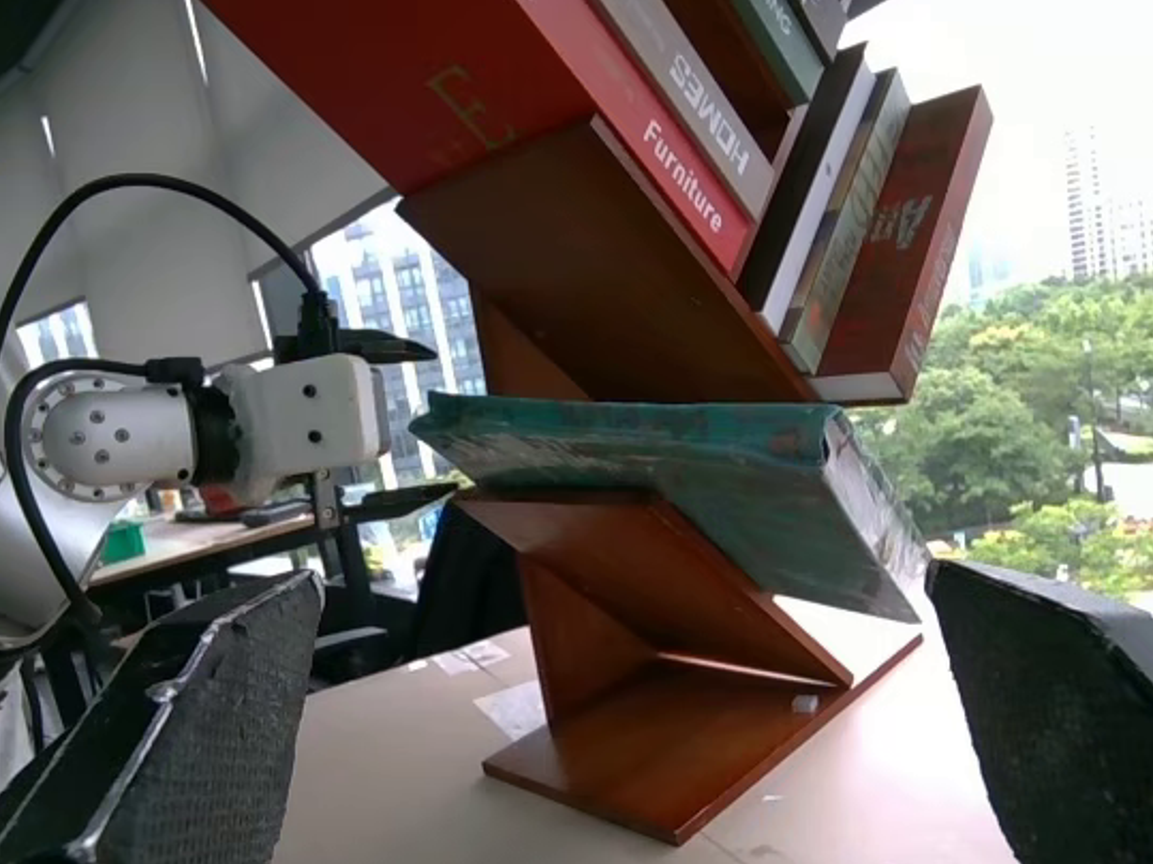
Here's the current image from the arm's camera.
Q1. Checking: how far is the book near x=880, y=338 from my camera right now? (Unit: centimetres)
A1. The book near x=880, y=338 sits about 37.9 centimetres away.

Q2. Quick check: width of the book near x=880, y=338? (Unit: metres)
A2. Approximately 0.041 metres.

